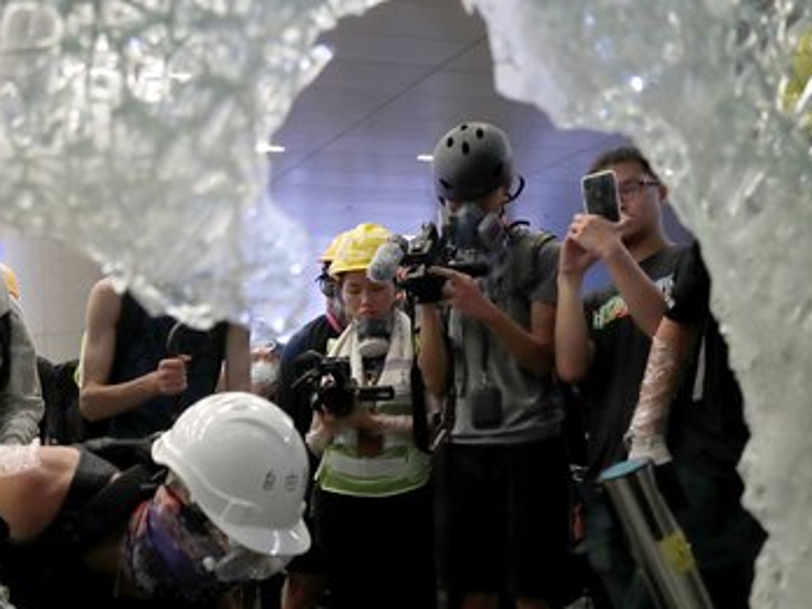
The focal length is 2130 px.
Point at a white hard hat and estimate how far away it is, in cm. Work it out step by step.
Position in the image: (241, 470)
Edges: (194, 404), (302, 551)
Span in pixels = √((302 - 194)² + (551 - 404)²) = 182 px
True span ≈ 32.3 cm
Depth = focal length · true span / span in pixels = 2130 · 32.3 / 182 = 378.0 cm
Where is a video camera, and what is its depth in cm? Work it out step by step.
Position in the image: (423, 260)
Edges: (372, 267), (491, 262)
Span in pixels = √((491 - 372)² + (267 - 262)²) = 119 px
True span ≈ 27.0 cm
Depth = focal length · true span / span in pixels = 2130 · 27.0 / 119 = 483.3 cm
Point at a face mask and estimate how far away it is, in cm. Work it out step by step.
Position in the image: (187, 551)
Edges: (127, 533), (271, 575)
Span in pixels = √((271 - 127)² + (575 - 533)²) = 150 px
True span ≈ 27.1 cm
Depth = focal length · true span / span in pixels = 2130 · 27.1 / 150 = 384.8 cm
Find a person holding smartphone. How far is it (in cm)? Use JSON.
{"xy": [691, 442], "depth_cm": 424.2}
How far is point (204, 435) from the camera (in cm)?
379.3
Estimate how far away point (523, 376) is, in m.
4.859
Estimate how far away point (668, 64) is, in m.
2.707
